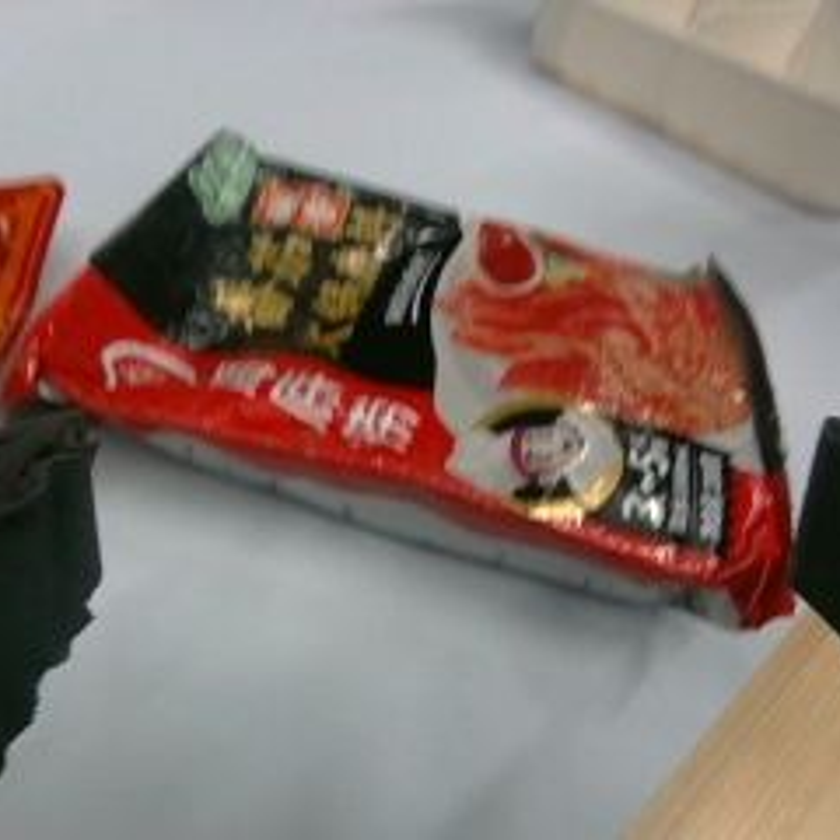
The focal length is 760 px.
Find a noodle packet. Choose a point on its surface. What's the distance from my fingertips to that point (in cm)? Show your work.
Where the fingertips would meet: pixel (439, 471), depth ≈ 11.4 cm
Noodle packet: pixel (421, 369), depth ≈ 21.6 cm
Ahead = object depth − fingertip depth = 21.6 − 11.4 = 10.2 cm
Right of the fingertips ≈ 0.4 cm
Down from the fingertips ≈ -2.2 cm
Total distance = √(ahead² + right² + down²) = √(10.2² + 0.4² + (-2.2)²) = 10.4 cm
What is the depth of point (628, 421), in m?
0.188
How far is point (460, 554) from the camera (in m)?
0.202
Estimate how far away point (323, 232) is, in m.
0.265
